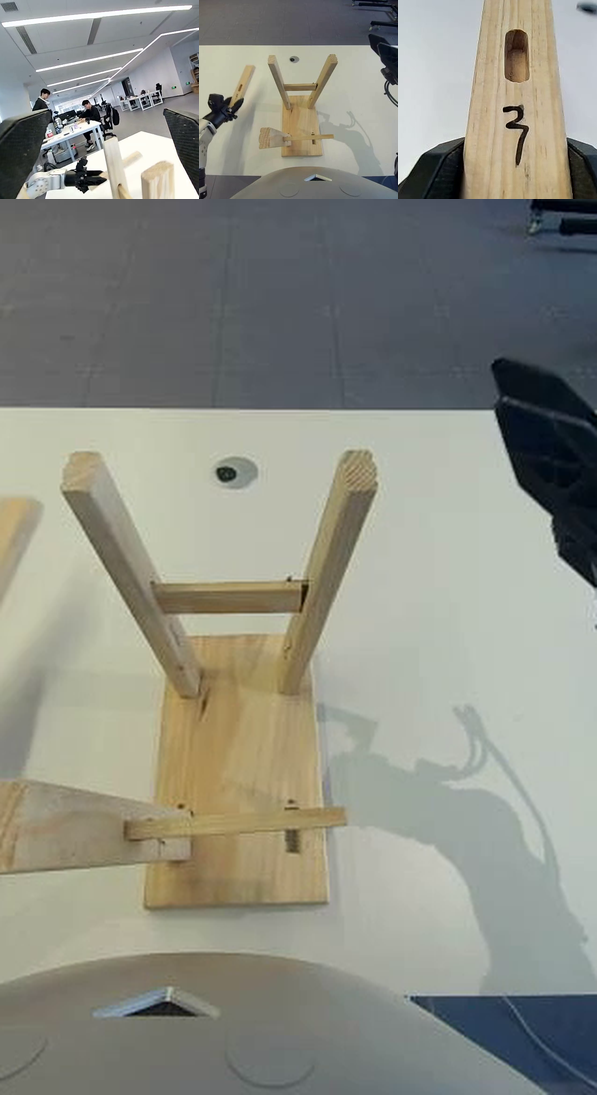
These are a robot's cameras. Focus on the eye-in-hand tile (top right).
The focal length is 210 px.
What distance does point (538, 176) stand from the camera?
71mm

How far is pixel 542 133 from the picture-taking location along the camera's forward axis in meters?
0.081

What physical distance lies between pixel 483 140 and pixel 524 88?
0.030 m

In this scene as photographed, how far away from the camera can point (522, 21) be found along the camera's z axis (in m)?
0.120

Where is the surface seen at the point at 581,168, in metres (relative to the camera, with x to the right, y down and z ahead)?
(0.028, 0.023, 0.065)

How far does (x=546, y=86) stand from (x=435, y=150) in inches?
2.10

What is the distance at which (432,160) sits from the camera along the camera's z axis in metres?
0.070

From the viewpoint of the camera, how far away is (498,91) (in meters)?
0.095

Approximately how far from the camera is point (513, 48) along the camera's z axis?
0.387 ft

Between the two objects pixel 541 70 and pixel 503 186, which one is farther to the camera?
pixel 541 70

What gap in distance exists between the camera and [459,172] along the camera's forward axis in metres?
0.078

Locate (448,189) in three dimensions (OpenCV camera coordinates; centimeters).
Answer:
(-1.6, 3.0, 6.8)

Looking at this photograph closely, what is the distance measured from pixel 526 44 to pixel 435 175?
0.079m

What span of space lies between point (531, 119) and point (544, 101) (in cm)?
1.1

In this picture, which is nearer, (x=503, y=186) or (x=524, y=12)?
(x=503, y=186)

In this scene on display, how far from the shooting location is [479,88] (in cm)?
9.7

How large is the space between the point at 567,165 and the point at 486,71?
0.056 metres

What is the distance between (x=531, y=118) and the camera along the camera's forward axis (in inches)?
3.36

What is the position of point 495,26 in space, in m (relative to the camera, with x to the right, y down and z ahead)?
(0.000, -0.038, 0.118)

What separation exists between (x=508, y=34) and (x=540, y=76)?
3.3cm
